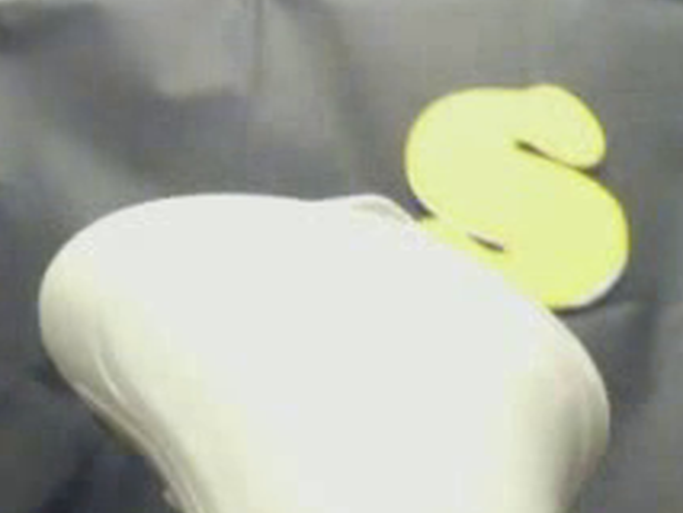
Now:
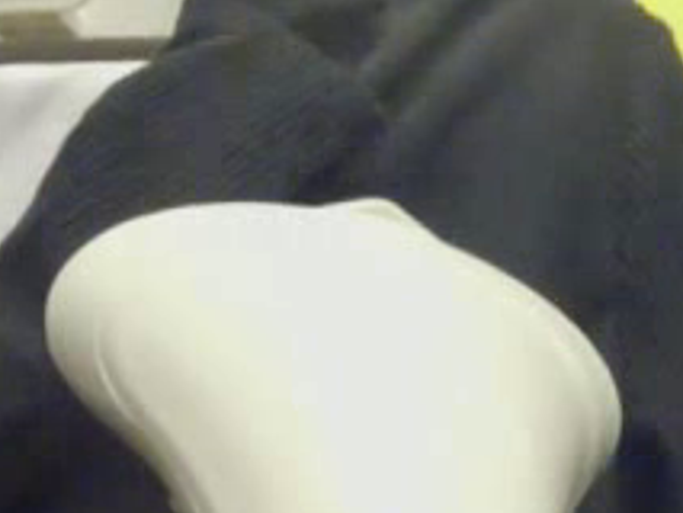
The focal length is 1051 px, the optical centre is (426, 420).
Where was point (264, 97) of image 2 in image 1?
[24, 420]
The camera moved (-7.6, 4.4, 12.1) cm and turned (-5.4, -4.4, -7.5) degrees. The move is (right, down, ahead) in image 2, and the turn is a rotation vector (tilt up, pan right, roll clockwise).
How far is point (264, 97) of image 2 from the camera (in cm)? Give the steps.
In image 1: (24, 420)
Lens distortion: too large to triangulate
Depth by eye ≈ 26.2 cm
